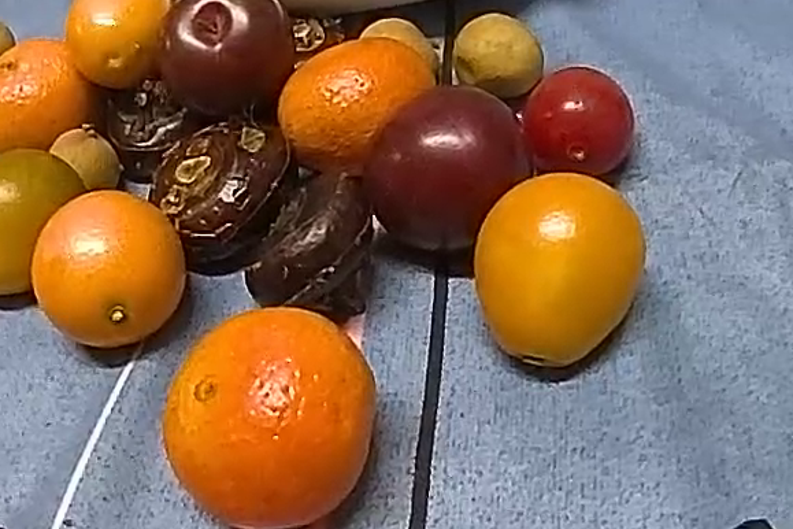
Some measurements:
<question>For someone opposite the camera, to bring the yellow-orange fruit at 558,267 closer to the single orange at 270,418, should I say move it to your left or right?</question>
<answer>Right</answer>
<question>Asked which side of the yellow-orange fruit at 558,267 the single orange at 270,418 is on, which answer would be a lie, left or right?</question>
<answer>Right</answer>
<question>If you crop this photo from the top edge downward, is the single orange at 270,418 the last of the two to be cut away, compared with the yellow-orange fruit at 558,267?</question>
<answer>Yes</answer>
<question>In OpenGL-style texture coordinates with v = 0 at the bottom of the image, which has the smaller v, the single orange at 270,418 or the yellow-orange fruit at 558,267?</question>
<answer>The single orange</answer>
